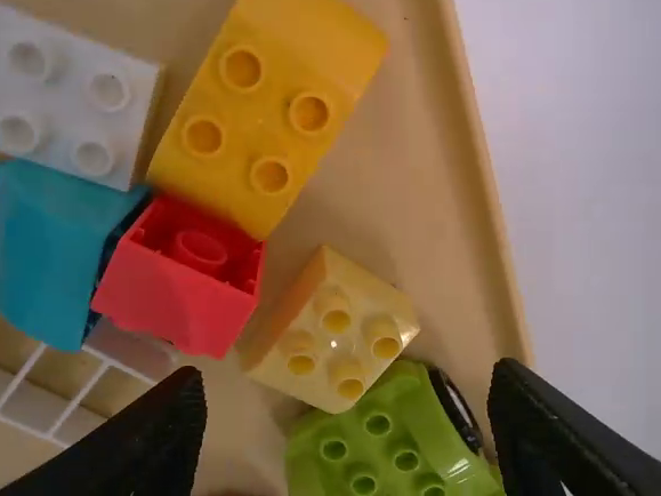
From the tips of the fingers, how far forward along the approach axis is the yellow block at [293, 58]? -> 3 cm
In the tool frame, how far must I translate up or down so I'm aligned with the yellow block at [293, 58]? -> up by 6 cm
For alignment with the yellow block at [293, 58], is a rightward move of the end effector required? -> nope
